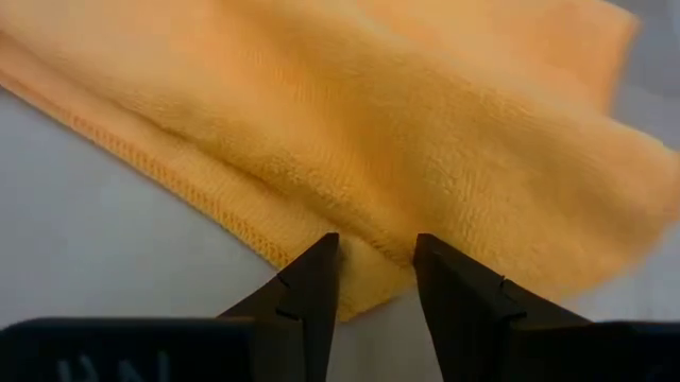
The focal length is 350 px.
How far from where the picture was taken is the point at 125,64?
0.368 feet

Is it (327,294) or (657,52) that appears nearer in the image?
(327,294)

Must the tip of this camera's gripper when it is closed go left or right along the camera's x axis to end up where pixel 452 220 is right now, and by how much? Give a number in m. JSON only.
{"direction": "right", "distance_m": 0.024}

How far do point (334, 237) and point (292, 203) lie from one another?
18 millimetres

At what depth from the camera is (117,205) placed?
0.099 meters

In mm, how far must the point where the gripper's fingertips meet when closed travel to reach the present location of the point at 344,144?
37

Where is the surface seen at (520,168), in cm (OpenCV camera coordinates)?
(5.8, -0.9, 11.1)

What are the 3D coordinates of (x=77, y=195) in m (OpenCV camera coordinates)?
(-0.076, 0.000, 0.098)

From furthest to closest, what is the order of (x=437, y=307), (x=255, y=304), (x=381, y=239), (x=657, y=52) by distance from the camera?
(x=657, y=52) > (x=381, y=239) > (x=437, y=307) > (x=255, y=304)

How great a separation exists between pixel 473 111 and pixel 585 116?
4.2cm

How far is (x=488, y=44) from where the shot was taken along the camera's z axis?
5.15 inches

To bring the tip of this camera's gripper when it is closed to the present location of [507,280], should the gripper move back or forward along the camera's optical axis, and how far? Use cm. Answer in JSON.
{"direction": "back", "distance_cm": 3.6}

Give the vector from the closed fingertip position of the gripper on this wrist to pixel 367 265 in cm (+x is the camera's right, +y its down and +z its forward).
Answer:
(-0.3, 0.3, -0.5)

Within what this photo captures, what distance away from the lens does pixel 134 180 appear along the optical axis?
10.3 centimetres

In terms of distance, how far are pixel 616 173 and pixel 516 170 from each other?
0.032 metres

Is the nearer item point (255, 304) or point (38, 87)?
point (255, 304)

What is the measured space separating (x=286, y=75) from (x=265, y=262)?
64mm

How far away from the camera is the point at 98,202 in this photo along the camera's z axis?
98mm

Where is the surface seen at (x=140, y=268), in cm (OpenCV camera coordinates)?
(-5.6, 2.1, 9.4)

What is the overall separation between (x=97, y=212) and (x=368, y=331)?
8.5 cm

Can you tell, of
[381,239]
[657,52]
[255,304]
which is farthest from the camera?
[657,52]

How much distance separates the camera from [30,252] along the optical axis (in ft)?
0.295

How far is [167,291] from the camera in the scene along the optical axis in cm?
9.3

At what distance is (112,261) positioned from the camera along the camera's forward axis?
0.305 feet

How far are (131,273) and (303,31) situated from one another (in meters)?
0.092

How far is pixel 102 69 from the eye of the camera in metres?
0.110

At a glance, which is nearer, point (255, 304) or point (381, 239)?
point (255, 304)
